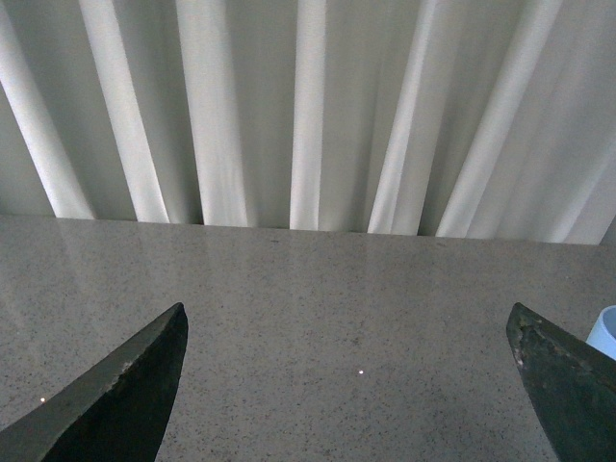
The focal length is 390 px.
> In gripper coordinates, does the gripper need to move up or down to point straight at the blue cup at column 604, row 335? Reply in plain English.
To aim directly at the blue cup at column 604, row 335, the end effector must shift, in its own frame, down.
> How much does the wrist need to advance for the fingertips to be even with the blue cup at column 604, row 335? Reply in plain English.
The forward offset of the blue cup at column 604, row 335 from the gripper's fingertips along the approach axis is 16.8cm.
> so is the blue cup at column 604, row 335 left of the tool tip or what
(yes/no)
No
